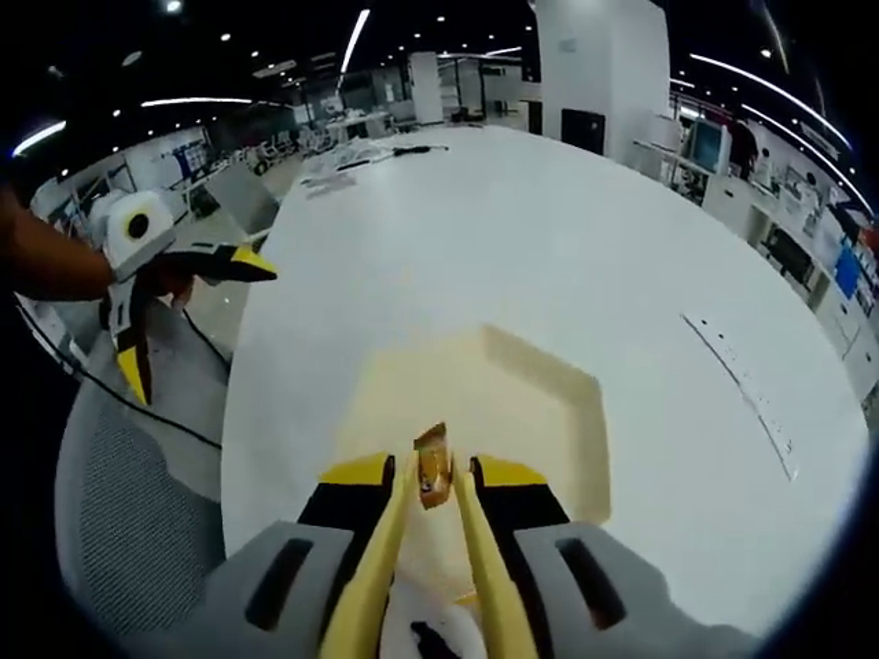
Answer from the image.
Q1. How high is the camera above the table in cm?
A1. roughly 22.7 centimetres

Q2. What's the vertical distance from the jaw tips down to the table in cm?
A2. roughly 9.5 centimetres

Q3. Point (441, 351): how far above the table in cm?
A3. roughly 2.3 centimetres

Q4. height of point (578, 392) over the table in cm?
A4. roughly 2.2 centimetres

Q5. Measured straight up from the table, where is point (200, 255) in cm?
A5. roughly 15.0 centimetres

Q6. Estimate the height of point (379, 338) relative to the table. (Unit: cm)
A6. roughly 0.0 centimetres

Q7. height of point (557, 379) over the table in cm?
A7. roughly 2.1 centimetres

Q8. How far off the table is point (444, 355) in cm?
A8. roughly 2.0 centimetres

